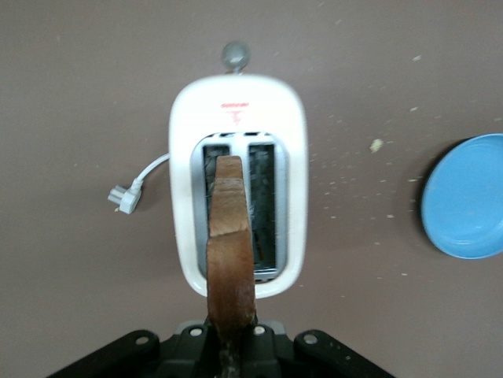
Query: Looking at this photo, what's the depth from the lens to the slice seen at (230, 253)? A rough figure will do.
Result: 5 inches
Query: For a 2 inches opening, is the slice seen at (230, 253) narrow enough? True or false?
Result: True
